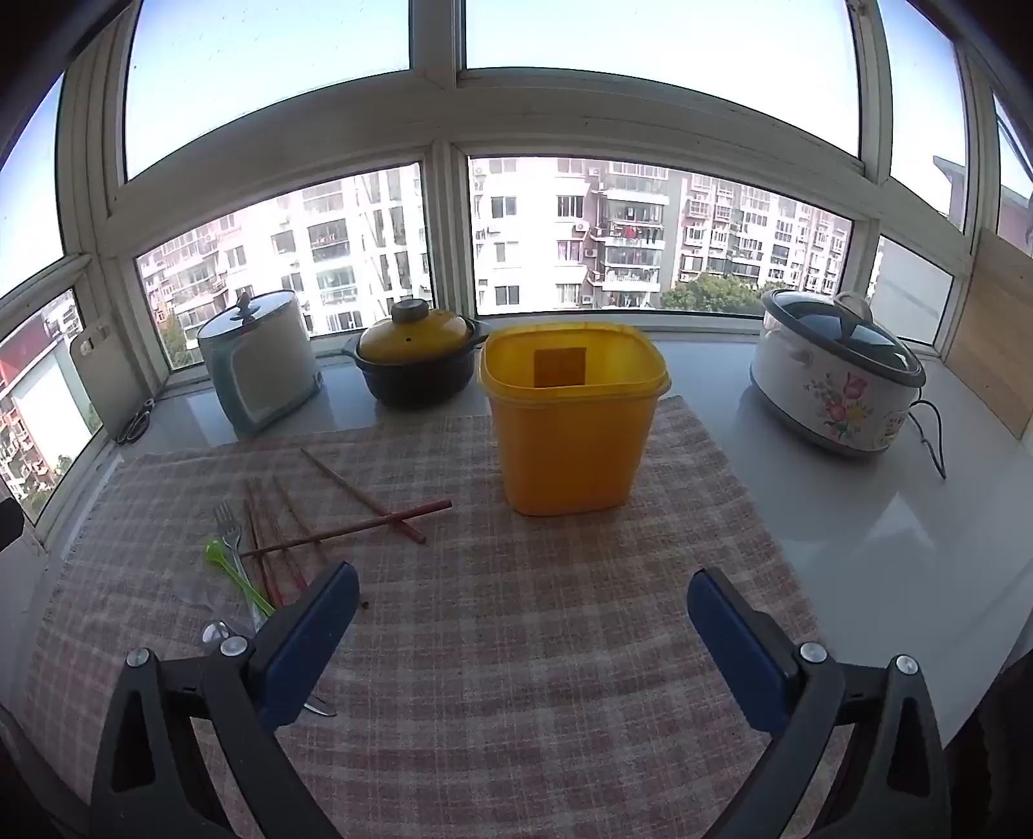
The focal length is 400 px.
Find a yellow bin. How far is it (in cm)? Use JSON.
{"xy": [572, 392], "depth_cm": 26.0}
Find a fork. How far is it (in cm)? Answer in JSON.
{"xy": [227, 523], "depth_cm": 34.5}
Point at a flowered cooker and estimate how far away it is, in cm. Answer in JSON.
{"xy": [830, 371], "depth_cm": 34.9}
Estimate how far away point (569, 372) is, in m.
0.373
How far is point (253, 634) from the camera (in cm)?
25.5
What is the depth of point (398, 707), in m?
0.224
